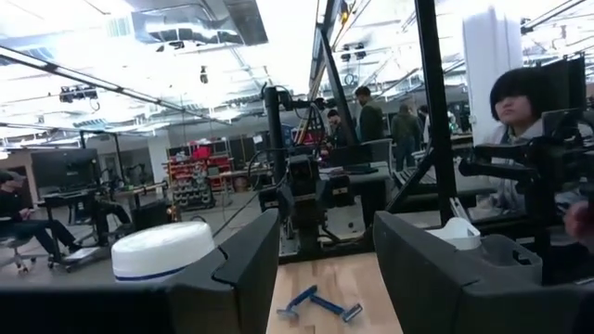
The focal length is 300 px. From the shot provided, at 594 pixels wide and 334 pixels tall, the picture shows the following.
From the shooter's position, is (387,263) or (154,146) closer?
(387,263)

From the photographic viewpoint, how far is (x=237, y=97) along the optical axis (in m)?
4.446

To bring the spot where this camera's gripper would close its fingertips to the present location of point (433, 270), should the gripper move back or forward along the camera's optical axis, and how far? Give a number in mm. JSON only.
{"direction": "back", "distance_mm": 42}

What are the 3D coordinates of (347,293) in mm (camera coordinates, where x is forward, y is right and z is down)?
(447, 72, 185)

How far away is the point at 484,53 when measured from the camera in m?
2.531

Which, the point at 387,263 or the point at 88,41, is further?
the point at 88,41

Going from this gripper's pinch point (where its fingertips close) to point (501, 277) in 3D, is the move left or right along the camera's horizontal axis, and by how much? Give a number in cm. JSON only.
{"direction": "right", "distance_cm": 3.1}

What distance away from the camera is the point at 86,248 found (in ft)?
11.170

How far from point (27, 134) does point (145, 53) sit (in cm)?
193.2

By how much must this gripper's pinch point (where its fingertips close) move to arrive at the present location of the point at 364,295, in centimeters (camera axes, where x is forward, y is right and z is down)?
(32.5, 8.4, 16.4)

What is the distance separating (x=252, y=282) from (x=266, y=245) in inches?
0.54

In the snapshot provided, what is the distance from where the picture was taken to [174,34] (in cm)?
354.4

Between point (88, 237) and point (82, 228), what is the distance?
13.0cm

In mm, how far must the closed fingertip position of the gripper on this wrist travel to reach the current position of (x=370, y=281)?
410

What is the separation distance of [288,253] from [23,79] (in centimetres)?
499.0

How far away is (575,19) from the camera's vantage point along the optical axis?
11.538 ft

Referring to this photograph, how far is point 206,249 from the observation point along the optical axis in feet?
1.077

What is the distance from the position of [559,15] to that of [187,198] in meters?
5.144

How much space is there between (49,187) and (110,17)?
1962 mm

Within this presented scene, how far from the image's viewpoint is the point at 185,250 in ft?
0.995

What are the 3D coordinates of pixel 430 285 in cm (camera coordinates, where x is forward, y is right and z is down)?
(6.9, 3.0, 2.7)

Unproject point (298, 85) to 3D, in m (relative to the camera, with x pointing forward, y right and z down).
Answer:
(4.911, -0.020, -1.371)

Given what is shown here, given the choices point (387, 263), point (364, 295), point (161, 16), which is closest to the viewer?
point (387, 263)

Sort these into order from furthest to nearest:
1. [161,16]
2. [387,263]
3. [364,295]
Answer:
[161,16], [364,295], [387,263]

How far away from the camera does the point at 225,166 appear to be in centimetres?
420.8

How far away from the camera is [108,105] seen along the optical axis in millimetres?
4254
